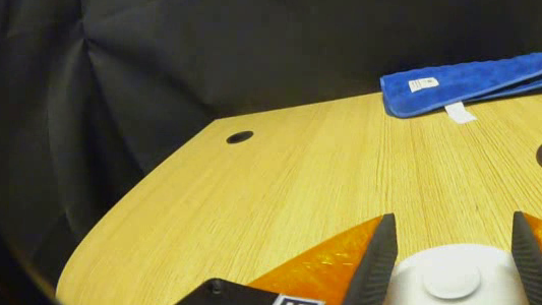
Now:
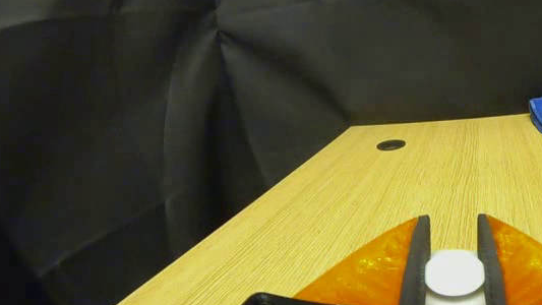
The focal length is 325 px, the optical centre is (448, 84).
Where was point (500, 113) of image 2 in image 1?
[354, 94]
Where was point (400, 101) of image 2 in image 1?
[251, 90]
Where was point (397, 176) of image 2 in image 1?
[230, 171]
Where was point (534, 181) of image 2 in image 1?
[352, 172]
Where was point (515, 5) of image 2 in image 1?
out of view
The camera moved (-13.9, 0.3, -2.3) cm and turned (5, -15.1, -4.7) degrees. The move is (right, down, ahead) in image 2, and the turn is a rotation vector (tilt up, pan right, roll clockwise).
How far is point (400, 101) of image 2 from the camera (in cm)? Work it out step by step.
In image 1: (251, 90)
Lens distortion: too large to triangulate
Estimated depth: about 69.1 cm
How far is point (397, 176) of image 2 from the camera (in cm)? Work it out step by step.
In image 1: (230, 171)
Lens distortion: too large to triangulate
Estimated depth: about 44.3 cm
